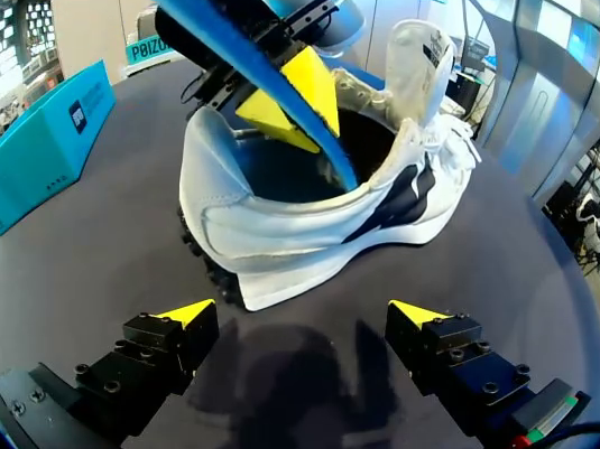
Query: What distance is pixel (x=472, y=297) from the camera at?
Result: Approximately 16.2 centimeters
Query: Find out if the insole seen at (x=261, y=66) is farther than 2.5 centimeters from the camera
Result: Yes
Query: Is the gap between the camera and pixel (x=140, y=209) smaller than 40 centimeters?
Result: Yes
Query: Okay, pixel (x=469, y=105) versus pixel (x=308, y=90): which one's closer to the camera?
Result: Pixel (x=308, y=90)
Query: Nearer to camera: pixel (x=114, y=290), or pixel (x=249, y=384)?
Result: Pixel (x=249, y=384)
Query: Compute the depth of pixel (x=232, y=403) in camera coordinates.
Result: Approximately 11.9 centimeters
